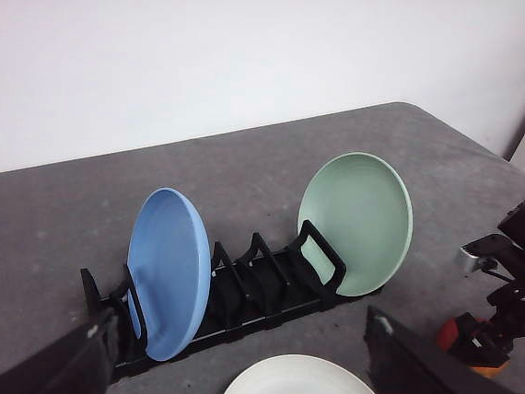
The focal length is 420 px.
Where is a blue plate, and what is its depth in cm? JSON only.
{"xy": [169, 249], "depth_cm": 51.8}
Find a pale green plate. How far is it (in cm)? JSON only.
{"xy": [355, 200], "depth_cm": 60.6}
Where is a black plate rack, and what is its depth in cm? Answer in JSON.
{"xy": [262, 290], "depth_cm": 57.8}
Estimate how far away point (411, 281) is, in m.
0.653
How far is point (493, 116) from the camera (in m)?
1.362
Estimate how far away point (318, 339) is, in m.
0.560
